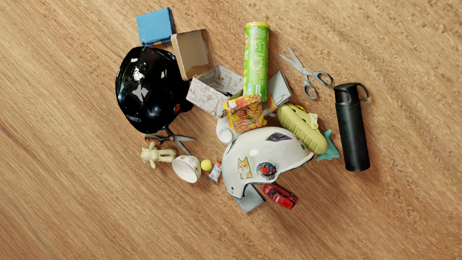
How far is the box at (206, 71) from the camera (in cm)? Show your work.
Opposite edges: (170, 40), (225, 112)
Real size ~ 27.1 cm
Apparent size = sqrt((225 - 170)**2 + (112 - 40)**2) = 91 px
Focal length ~ 330 px
Distance = focal length * real size / apparent size = 330 * 27.1 / 91 = 98.3 cm
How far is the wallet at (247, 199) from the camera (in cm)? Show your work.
Opposite edges: (239, 206), (258, 191)
Real size ~ 8.5 cm
Apparent size = sqrt((258 - 239)**2 + (206 - 191)**2) = 24 px
Distance = focal length * real size / apparent size = 330 * 8.5 / 24 = 116.9 cm
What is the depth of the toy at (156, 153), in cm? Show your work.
Opposite edges: (140, 155), (175, 155)
Real size ~ 13.4 cm
Apparent size = 175 - 140 = 35 px
Distance = focal length * real size / apparent size = 330 * 13.4 / 35 = 126.3 cm
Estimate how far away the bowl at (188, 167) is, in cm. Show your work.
Opposite edges: (172, 168), (201, 168)
Real size ~ 10.3 cm
Apparent size = 201 - 172 = 29 px
Distance = focal length * real size / apparent size = 330 * 10.3 / 29 = 117.2 cm
